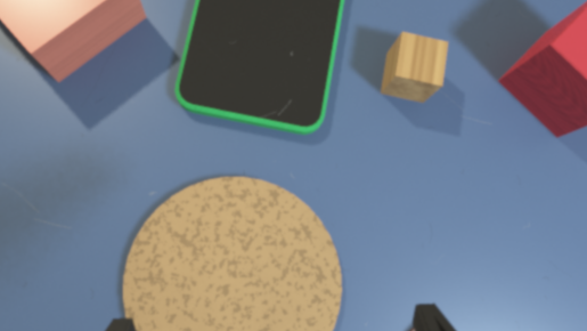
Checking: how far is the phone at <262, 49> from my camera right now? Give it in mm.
about 236 mm
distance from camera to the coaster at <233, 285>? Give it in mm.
about 213 mm
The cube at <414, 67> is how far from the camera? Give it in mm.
about 227 mm
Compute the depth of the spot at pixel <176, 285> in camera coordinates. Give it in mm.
about 210 mm
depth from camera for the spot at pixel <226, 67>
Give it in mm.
about 231 mm
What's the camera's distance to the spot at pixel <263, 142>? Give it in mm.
about 234 mm
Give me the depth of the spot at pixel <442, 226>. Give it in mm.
about 236 mm
